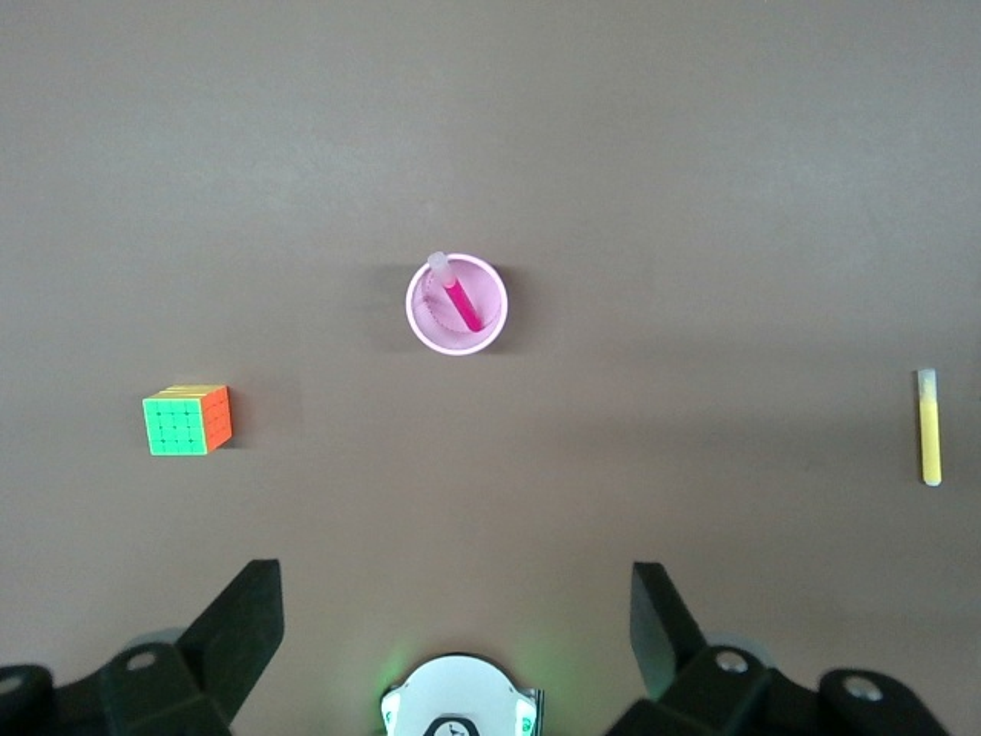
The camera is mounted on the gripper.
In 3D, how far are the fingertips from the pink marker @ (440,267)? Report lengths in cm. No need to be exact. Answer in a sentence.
The pink marker @ (440,267) lies roughly 39 cm from the fingertips.
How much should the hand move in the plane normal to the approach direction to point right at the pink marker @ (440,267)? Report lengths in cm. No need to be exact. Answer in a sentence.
The sideways and vertical offset from the gripper's axis to the pink marker @ (440,267) is 4 cm left and 12 cm up.
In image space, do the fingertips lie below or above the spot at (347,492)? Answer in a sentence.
In the 2D image, the fingertips are below the spot at (347,492).
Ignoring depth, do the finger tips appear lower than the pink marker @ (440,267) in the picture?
Yes.
